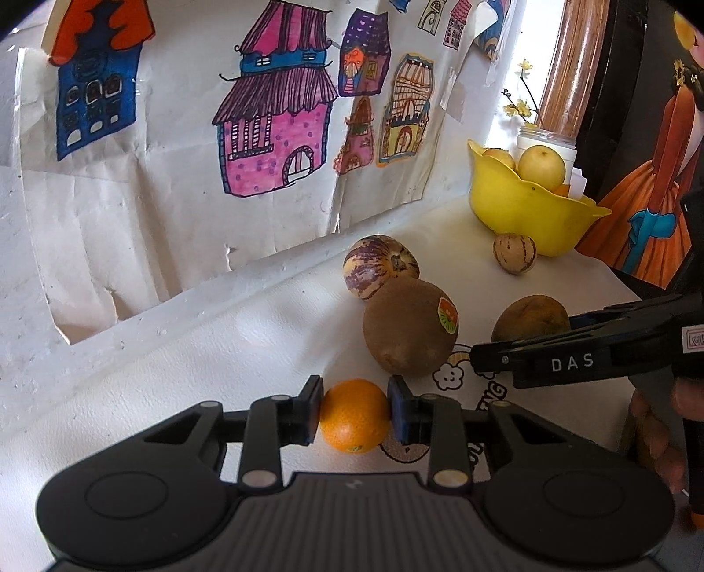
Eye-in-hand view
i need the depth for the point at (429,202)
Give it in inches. approximately 15.9 inches
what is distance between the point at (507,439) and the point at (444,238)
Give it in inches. approximately 12.3 inches
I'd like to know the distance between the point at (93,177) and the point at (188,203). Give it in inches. approximately 2.0 inches
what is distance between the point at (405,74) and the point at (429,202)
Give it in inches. approximately 8.1 inches
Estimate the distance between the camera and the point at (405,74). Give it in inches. approximately 8.4 inches
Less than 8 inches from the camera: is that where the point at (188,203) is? yep
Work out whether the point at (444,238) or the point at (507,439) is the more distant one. the point at (444,238)
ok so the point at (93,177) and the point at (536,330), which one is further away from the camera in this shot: the point at (536,330)
